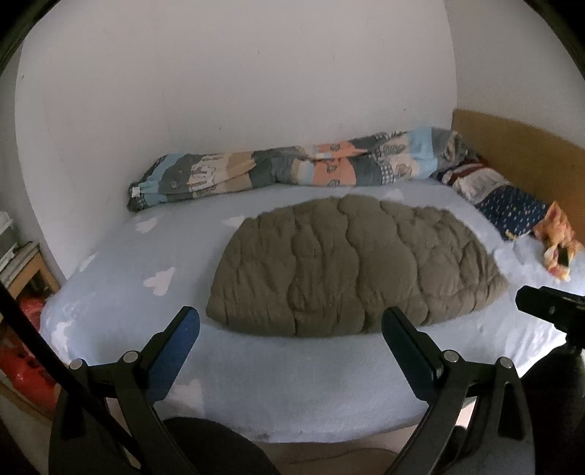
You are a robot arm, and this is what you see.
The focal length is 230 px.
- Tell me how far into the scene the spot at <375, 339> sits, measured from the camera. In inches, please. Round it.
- 12 in
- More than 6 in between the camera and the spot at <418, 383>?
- nope
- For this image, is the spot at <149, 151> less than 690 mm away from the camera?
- nope
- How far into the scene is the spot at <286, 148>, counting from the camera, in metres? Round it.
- 1.03 m
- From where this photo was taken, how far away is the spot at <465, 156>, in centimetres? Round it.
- 87 cm
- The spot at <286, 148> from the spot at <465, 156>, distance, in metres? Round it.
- 0.97 m
